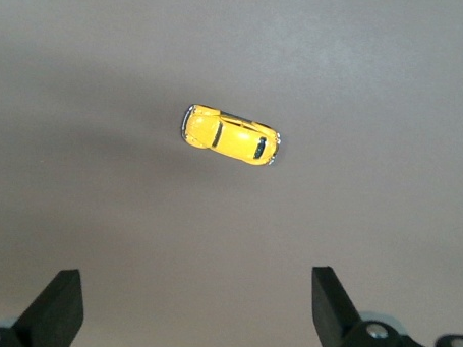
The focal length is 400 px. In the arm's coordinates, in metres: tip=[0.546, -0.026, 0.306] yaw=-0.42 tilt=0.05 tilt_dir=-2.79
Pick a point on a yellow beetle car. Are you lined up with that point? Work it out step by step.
Yellow beetle car: pixel (227, 133)
Going straight down, the gripper lands at: (220, 147)
Gap right in the image ≈ 0.007 m
Gap up in the image ≈ 0.015 m
Image right, in the arm's axes = (cos(yaw), sin(yaw)) = (cos(-0.42), sin(-0.42)) = (0.913, -0.408)
Image up, in the arm's axes = (-sin(yaw), cos(yaw)) = (0.408, 0.913)
Move = gap right × image right + gap up × image up = 0.007 × (0.913, -0.408) + 0.015 × (0.408, 0.913) = (0.013, 0.011) m
Goal = tip + move = (0.546, -0.026) + (0.013, 0.011) = (0.559, -0.015) m
Length of the move = √(0.013² + 0.011²) = 0.017 m
Lined up (within 0.02 m)? 0.017 < 0.02, so yes
